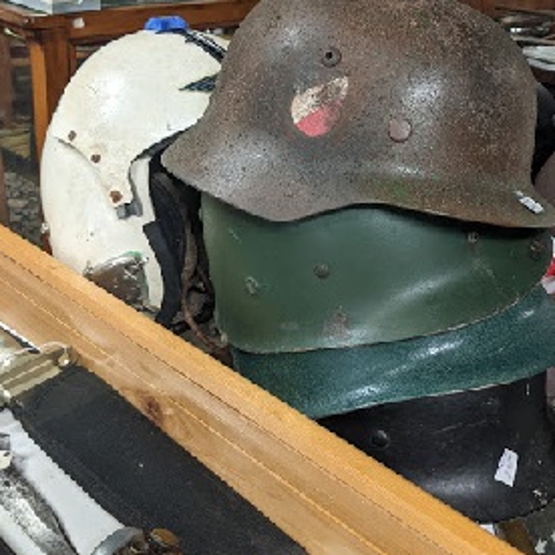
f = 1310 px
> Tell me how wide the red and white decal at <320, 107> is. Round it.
3 cm
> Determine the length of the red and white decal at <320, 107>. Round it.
5 cm
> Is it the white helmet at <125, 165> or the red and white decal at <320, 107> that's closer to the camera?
the red and white decal
